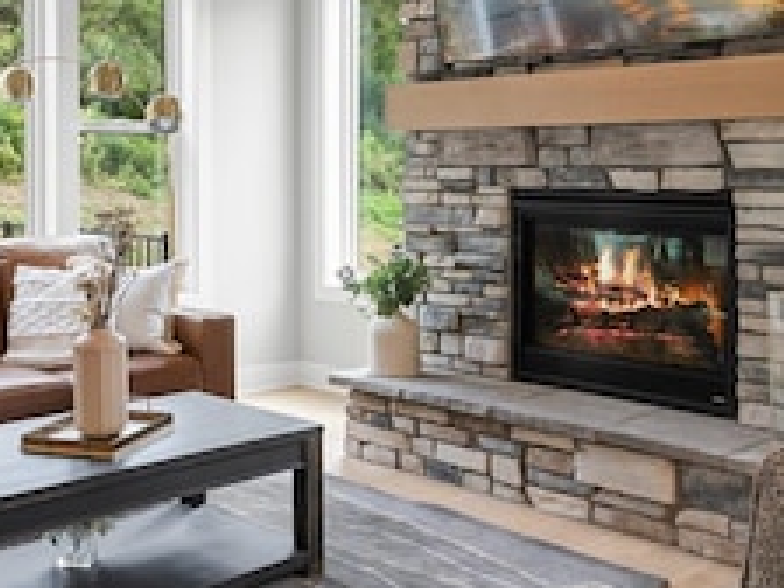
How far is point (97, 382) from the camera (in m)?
2.98
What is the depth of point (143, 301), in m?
4.45
